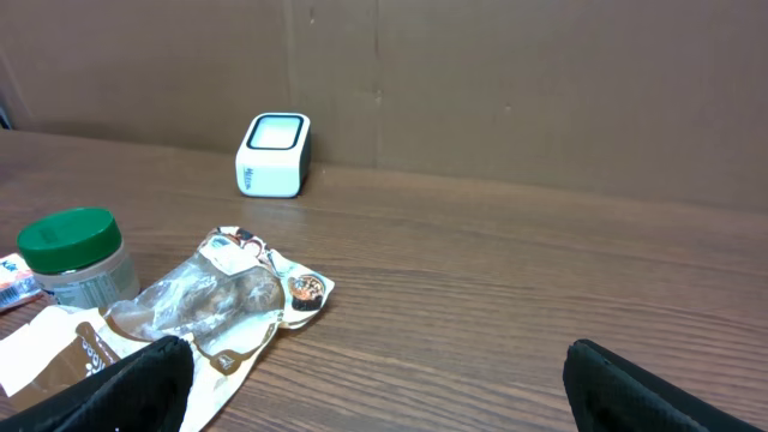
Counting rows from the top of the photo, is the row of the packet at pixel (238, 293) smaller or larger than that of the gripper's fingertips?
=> Smaller.
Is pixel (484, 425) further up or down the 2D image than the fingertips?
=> Down.
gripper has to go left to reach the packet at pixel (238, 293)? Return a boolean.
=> True
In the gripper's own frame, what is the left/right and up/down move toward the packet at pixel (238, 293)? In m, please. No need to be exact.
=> Left: 0.12 m; down: 0.13 m.
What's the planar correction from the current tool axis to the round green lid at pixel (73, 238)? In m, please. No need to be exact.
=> Left: 0.24 m; down: 0.07 m.
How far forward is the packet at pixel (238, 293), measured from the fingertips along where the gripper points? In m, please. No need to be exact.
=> Approximately 0.20 m.
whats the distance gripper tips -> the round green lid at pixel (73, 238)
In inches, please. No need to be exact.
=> Approximately 13 in.
